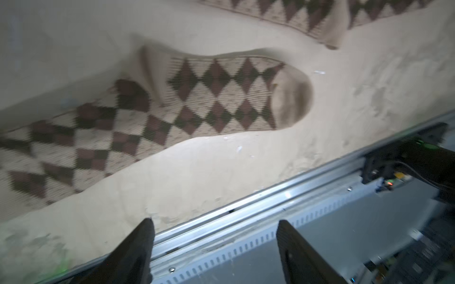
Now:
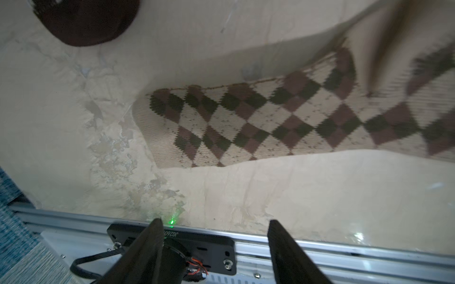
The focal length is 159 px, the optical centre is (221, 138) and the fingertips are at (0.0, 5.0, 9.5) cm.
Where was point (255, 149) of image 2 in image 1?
[104, 166]
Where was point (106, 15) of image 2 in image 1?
out of view
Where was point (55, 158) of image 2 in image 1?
out of view
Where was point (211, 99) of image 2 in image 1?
[18, 140]
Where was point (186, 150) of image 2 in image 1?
[32, 190]
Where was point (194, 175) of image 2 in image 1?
[58, 211]
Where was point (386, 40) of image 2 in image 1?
[146, 71]
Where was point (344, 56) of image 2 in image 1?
[125, 85]
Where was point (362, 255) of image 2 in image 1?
[235, 208]
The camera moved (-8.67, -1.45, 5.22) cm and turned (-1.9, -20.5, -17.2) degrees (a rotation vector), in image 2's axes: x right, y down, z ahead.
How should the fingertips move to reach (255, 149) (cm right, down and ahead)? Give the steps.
In image 1: (104, 166)
Lens distortion: small
Corrected for the turn = (104, 166) rotated by (1.9, 20.5, 17.2) degrees = (174, 134)
Disparity in x = 174 - 255 = -81 px
Pixels from centre = 174 - 221 = -47 px
Depth = (focal length * move right - pixels from centre * move ahead) / disparity = (159 * (-8.67) - (-47) * 5.22) / (-81) = (-1378.53 - (-245.34)) / (-81) = -1133.19 / (-81) = 14.0 cm
Right of the camera = (x - centre x) * depth / focal length = (255 - 221) * 14.0 / 159 = 3.0 cm
Down from the camera = (y - centre y) * depth / focal length = (149 - 138) * 14.0 / 159 = 1.0 cm
Offset = (right, down, depth) - fingertips = (3.0, 1.0, 14.0) - (0.0, 5.0, 9.5) = (3.0, -4.0, 4.5) cm
Between the fingers? no
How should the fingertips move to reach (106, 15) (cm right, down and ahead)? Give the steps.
In image 1: out of view, so can't triangulate
Estimated depth ≈ 9.9 cm
Right of the camera ≈ -7.1 cm
Down from the camera ≈ -7.2 cm
Offset = (right, down, depth) - fingertips = (-7.1, -7.2, 9.9) - (0.0, 5.0, 9.5) = (-7.1, -12.2, 0.4) cm
Between the fingers? no
